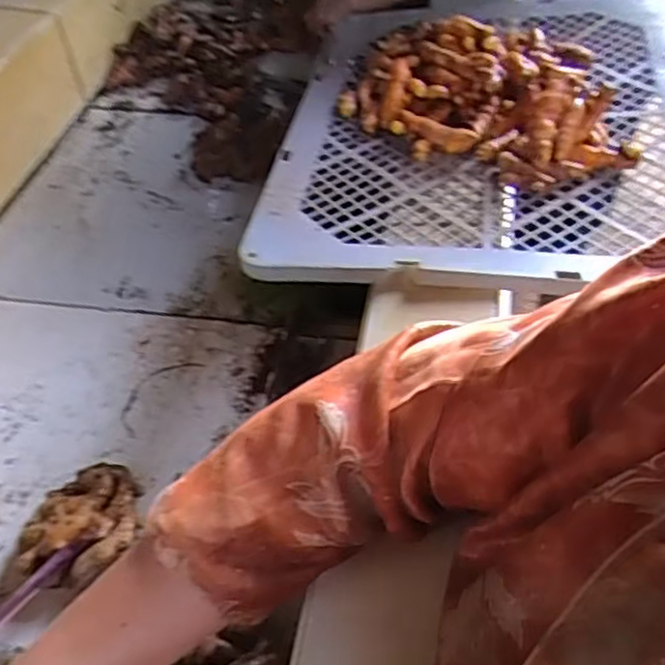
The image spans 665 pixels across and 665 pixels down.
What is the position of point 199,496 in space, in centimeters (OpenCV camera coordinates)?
(-6.9, 8.5, 35.7)

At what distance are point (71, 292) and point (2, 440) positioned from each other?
0.194 m

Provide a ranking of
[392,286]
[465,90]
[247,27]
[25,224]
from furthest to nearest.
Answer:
[247,27], [25,224], [465,90], [392,286]

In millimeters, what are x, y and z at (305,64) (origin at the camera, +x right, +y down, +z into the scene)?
(-41, -422, 1090)

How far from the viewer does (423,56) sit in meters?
0.727

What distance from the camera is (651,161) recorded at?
605 mm

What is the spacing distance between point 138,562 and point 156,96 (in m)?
0.861

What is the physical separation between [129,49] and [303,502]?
965 millimetres

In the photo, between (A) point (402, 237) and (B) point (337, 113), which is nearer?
(A) point (402, 237)

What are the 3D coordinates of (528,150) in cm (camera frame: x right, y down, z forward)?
(17.5, -16.3, 60.8)

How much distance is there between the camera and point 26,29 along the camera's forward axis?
90.5cm

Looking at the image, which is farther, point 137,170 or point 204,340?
point 137,170

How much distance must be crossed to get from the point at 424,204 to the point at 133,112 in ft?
2.010

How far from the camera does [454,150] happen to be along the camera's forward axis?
63.6 cm

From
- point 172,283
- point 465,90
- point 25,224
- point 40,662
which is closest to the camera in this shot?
point 40,662

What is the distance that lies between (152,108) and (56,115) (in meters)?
0.134

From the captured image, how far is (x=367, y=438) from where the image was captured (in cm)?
33.5

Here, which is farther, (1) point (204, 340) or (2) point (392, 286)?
(1) point (204, 340)

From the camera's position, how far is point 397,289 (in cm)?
53.6

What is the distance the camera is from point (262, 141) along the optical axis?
3.060 feet

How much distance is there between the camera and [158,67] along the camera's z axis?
1085 mm

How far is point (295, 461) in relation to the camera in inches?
13.92

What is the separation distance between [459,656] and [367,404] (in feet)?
0.398
